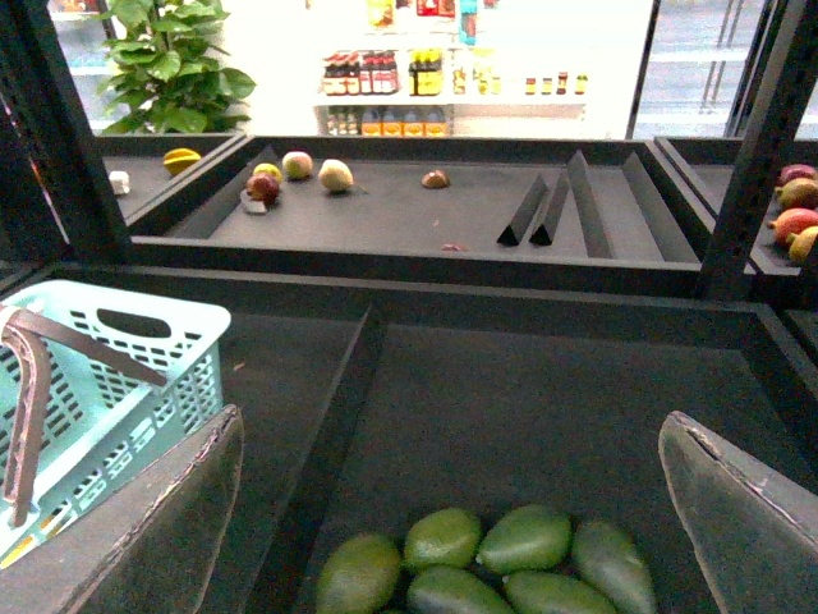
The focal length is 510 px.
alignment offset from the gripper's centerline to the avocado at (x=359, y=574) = Left 0.05 m, down 0.36 m
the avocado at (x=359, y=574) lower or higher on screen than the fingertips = Lower
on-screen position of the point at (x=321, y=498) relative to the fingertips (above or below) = Below
